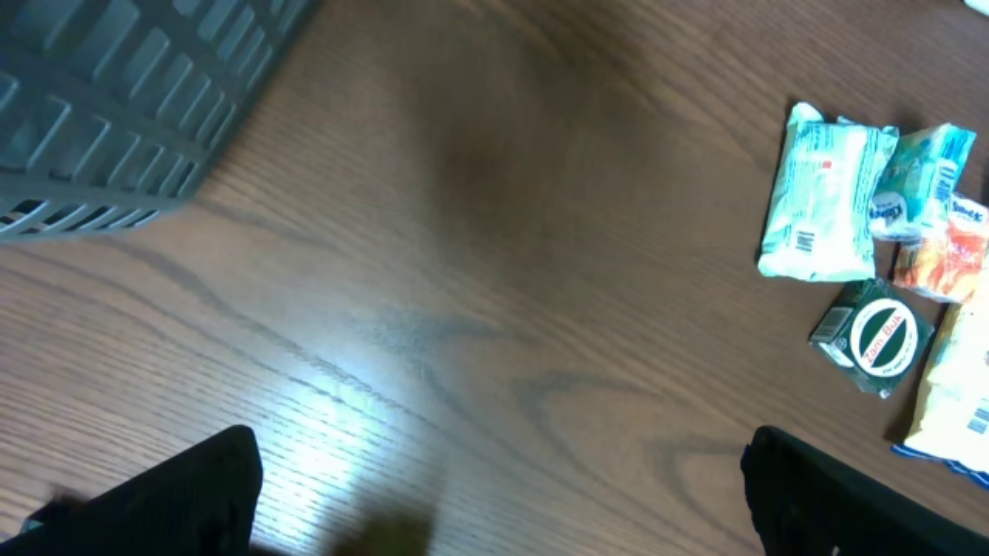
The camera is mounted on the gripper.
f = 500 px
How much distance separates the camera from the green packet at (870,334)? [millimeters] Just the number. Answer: 354
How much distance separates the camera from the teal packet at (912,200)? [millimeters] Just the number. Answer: 333
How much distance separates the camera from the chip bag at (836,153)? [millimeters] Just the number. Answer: 338
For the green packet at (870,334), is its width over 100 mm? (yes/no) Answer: No.
